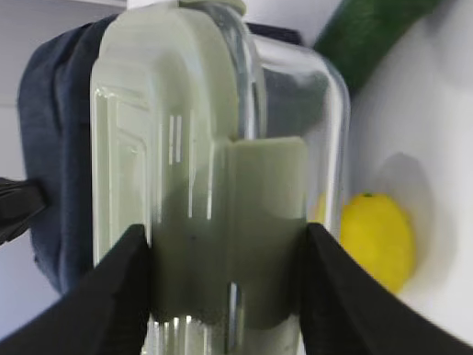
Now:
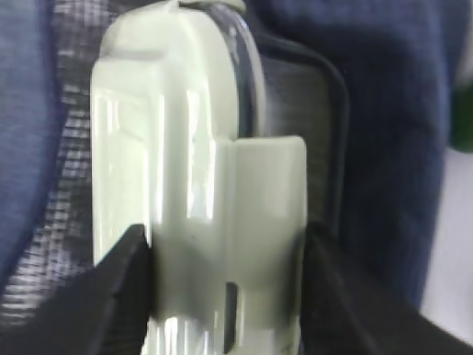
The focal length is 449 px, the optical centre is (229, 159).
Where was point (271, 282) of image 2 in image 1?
moved
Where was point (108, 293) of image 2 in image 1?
on the gripper
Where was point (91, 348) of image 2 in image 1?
on the gripper
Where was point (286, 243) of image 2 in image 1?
moved
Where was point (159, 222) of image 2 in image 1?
moved
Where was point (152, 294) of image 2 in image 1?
on the gripper
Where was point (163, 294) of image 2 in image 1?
moved
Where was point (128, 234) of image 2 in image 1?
on the gripper
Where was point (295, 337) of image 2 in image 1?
moved
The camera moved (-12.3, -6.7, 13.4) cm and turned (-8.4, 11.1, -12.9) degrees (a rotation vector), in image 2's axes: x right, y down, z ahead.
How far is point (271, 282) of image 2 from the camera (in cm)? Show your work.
Same point in image 1: it moved, so can't triangulate
Estimated depth: about 10.0 cm
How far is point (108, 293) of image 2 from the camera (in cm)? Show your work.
Same point in image 1: it moves with the camera, so can't triangulate
Estimated depth: about 8.3 cm
